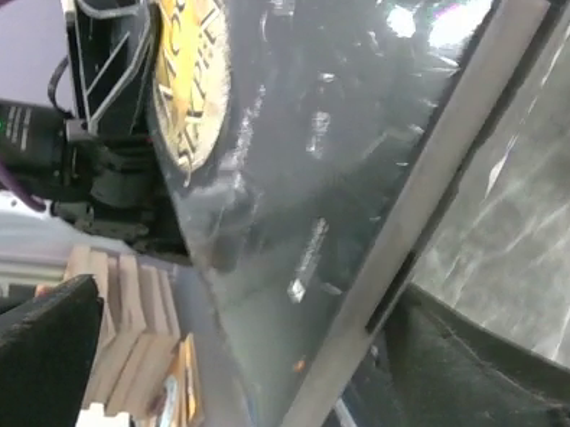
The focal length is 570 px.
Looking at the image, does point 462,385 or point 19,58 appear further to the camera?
point 19,58

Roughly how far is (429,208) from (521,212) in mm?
234

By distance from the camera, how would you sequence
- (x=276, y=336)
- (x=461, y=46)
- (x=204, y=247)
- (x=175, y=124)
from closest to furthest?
(x=461, y=46) < (x=276, y=336) < (x=204, y=247) < (x=175, y=124)

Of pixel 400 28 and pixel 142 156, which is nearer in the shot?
pixel 400 28

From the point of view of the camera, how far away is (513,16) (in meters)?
0.08

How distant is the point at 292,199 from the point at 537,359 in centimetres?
6.6

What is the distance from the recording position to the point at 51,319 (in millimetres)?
111

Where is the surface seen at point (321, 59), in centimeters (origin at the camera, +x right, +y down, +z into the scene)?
(0.8, -3.3, 12.1)

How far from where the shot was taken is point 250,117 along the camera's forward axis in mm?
156

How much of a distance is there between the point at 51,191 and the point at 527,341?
0.32 meters

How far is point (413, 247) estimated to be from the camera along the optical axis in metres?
0.11

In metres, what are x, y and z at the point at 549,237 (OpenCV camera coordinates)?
(0.135, 0.012, 0.294)

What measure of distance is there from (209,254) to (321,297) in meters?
0.08

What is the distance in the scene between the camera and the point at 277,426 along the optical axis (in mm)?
155

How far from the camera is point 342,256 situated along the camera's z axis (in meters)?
0.12

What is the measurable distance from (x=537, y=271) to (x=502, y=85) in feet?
0.78

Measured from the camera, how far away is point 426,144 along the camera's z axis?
0.09 m

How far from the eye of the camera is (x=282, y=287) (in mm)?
146

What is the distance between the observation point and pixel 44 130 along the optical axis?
0.38 m

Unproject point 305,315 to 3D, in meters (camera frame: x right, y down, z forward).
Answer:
(0.005, 0.024, 0.135)

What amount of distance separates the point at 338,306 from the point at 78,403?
0.06 m

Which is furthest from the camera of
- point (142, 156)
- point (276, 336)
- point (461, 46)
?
point (142, 156)
